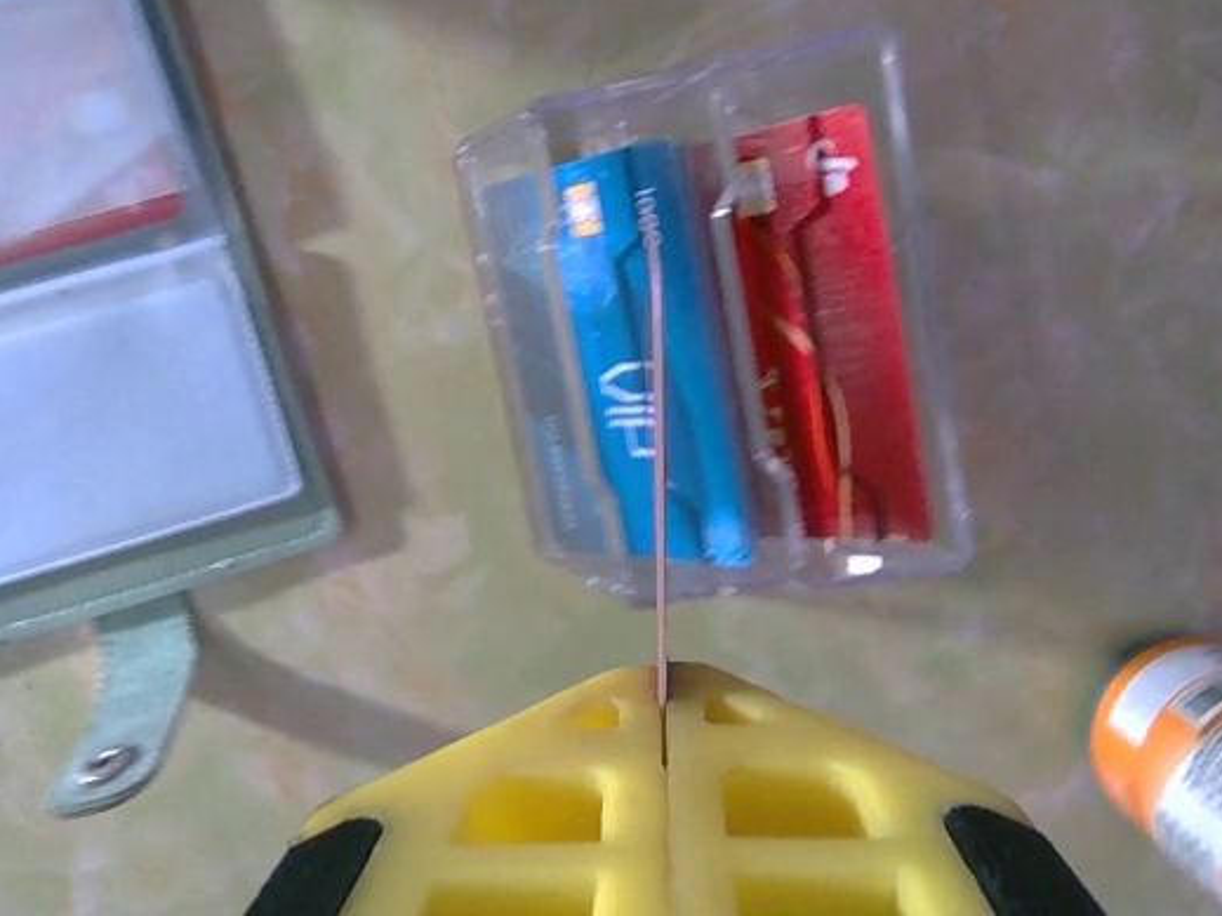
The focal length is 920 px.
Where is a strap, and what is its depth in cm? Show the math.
Pixel: (121, 717)
Edges: (103, 808), (159, 598)
Span in pixels = sqrt((159 - 103)^2 + (808 - 598)^2) = 217 px
Actual span ≈ 4.9 cm
Distance = focal length * actual span / span in pixels = 920 * 4.9 / 217 = 20.8 cm
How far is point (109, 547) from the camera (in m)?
0.209
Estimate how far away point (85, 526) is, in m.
0.207
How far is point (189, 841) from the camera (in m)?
0.225
